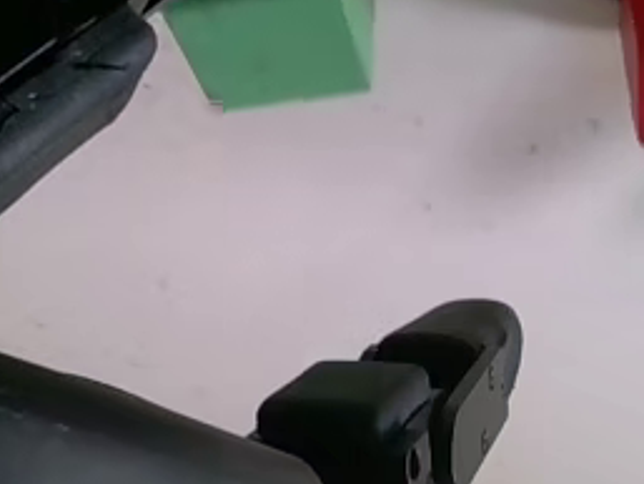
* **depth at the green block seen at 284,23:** 26 cm.
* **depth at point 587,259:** 44 cm.
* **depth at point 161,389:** 58 cm.
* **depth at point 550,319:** 49 cm.
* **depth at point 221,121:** 37 cm.
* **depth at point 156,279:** 47 cm.
